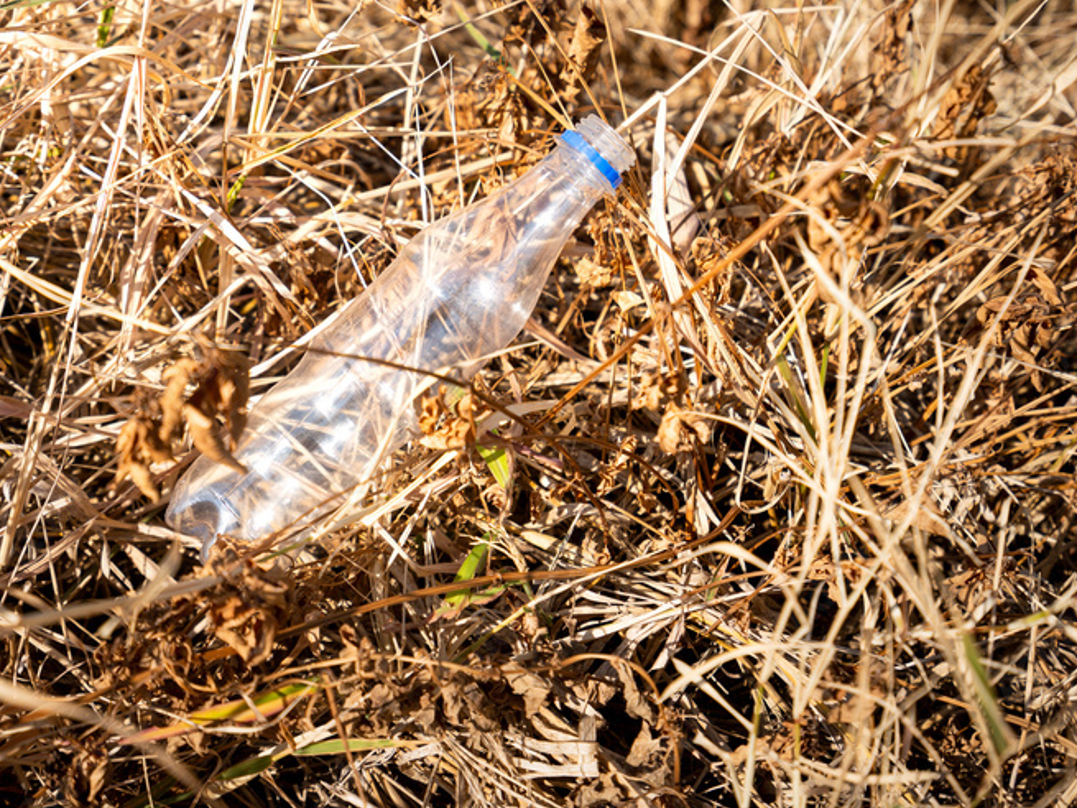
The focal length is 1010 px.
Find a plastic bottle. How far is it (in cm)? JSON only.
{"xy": [392, 336], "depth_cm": 33.2}
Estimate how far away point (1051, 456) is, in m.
0.34
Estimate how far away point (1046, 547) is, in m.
0.35
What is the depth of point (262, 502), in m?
0.34
